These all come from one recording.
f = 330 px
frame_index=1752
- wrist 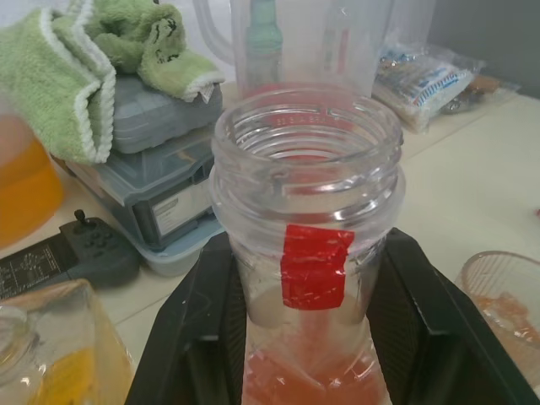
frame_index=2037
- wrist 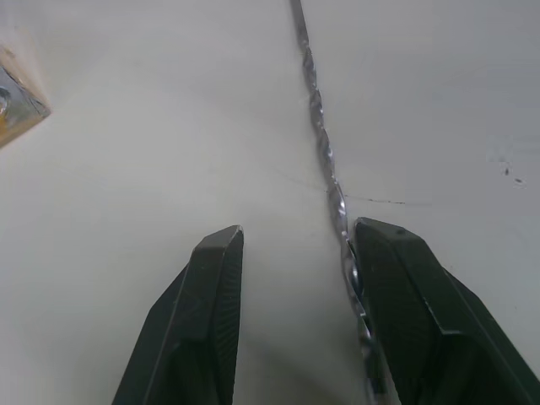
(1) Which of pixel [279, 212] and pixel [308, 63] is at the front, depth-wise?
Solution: pixel [279, 212]
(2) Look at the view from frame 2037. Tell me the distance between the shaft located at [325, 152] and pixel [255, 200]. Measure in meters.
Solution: 0.028
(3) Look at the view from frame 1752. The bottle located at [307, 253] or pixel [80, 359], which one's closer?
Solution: bottle located at [307, 253]
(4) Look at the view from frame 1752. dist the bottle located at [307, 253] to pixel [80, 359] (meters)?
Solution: 0.142
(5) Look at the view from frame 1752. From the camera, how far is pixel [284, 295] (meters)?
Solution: 0.066
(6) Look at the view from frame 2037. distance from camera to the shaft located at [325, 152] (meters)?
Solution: 0.108
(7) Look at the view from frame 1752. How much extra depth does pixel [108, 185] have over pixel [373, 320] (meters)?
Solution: 0.197
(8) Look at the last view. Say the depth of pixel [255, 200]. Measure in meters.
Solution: 0.104
